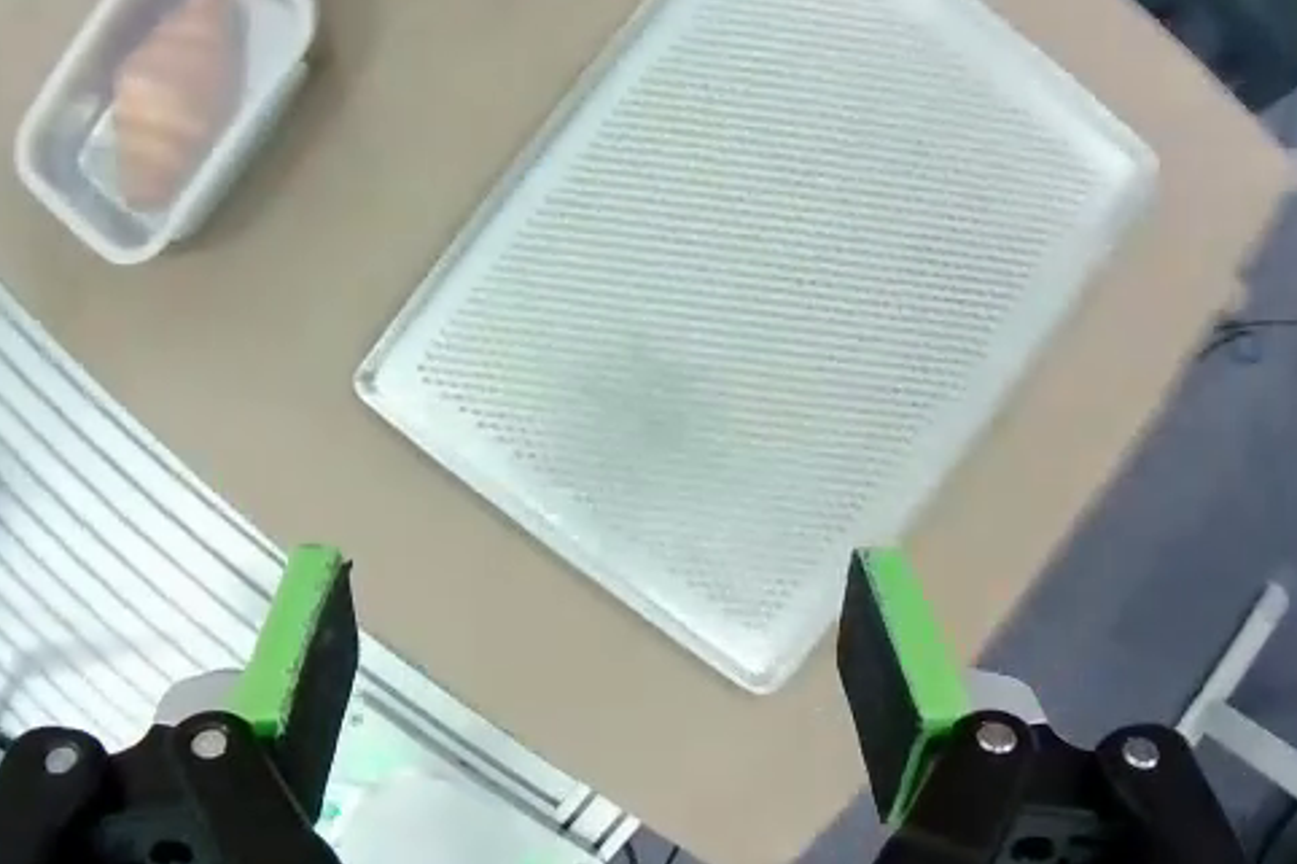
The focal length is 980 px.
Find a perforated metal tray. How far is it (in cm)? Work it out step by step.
Location: (711, 345)
Edges: (557, 113), (972, 435)
Span in the image = √((972 − 557)² + (435 − 113)²) = 525 px
Physical span ≈ 30.9 cm
Depth = focal length × physical span ÷ span in the image = 980 × 30.9 ÷ 525 = 57.7 cm
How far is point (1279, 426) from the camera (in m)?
1.401
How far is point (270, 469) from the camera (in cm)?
56.6
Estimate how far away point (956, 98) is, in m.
0.554
